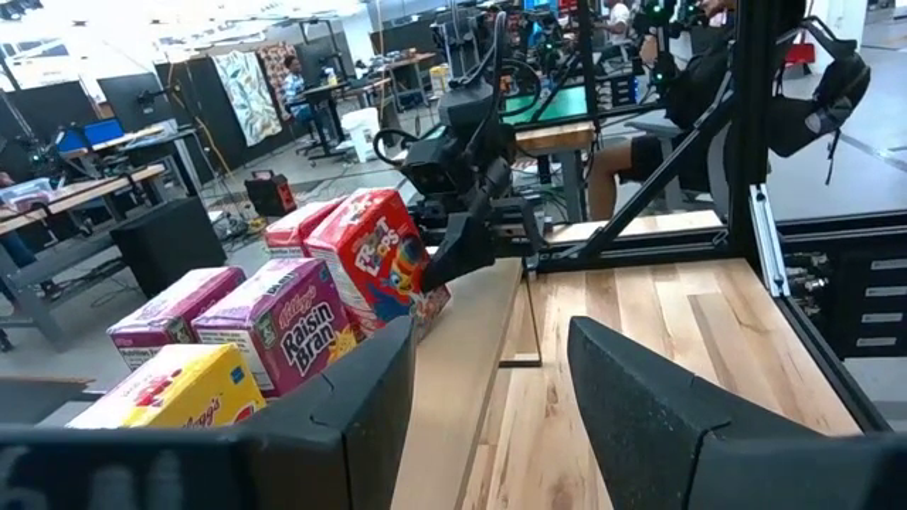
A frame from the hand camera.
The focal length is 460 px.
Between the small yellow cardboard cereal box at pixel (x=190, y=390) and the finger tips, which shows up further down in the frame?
the small yellow cardboard cereal box at pixel (x=190, y=390)

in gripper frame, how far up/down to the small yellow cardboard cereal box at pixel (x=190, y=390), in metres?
down: 0.066 metres

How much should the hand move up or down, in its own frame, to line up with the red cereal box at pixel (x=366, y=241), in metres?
down: 0.049 metres

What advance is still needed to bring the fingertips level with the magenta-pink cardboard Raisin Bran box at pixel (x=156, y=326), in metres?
0.128 metres

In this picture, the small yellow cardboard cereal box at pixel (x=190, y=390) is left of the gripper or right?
left

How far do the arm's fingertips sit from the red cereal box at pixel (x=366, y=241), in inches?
9.7 inches

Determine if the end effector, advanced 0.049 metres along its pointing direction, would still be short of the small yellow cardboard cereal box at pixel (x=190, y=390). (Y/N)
Y

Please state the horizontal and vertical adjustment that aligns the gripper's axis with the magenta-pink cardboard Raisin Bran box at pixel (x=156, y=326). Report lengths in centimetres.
left: 17.7 centimetres, down: 6.6 centimetres

